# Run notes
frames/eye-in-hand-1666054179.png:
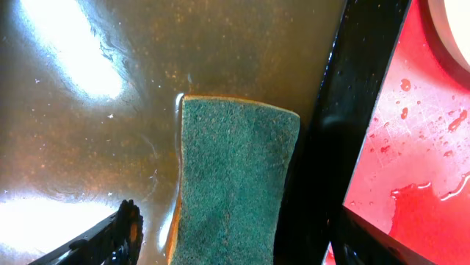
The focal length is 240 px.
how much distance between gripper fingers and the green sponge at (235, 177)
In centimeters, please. Close to 1.7 centimetres.
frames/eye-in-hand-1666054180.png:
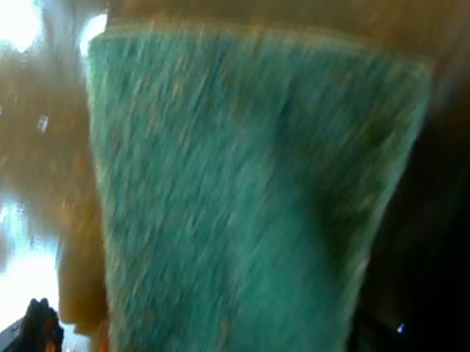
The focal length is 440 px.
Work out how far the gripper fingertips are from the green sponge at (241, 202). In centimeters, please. About 3.2 centimetres straight-line.
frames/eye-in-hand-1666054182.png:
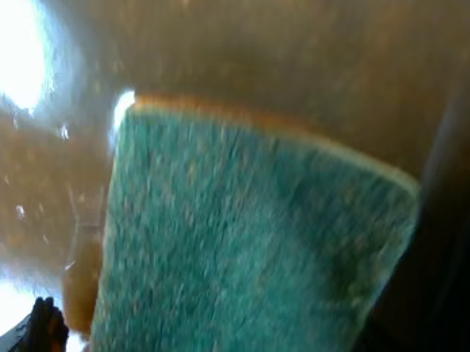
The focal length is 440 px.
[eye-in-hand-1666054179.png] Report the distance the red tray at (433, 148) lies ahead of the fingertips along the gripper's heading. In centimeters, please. I'd say 6.2 centimetres.
